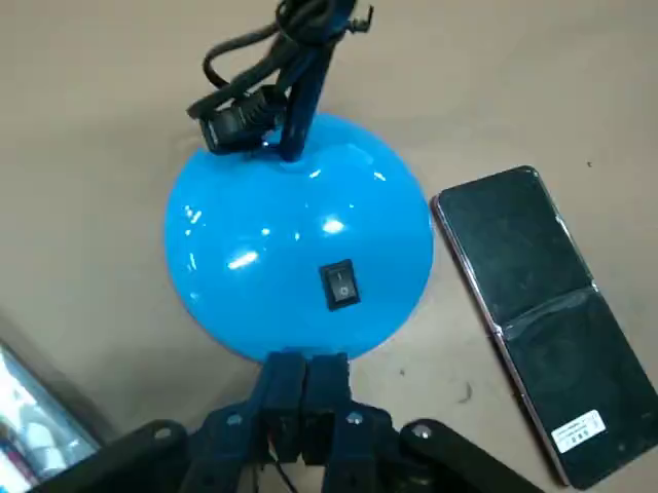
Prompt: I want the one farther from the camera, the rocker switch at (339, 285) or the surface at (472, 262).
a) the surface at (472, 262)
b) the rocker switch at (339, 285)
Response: a

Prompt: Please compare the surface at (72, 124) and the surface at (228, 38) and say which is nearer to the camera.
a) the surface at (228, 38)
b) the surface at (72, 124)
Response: b

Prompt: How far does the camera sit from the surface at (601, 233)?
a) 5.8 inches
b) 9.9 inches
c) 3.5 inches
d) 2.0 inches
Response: b

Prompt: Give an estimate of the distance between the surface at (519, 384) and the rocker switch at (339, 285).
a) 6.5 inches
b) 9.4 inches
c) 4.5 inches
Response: c

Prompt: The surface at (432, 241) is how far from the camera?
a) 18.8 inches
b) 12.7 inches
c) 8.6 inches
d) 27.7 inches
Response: c

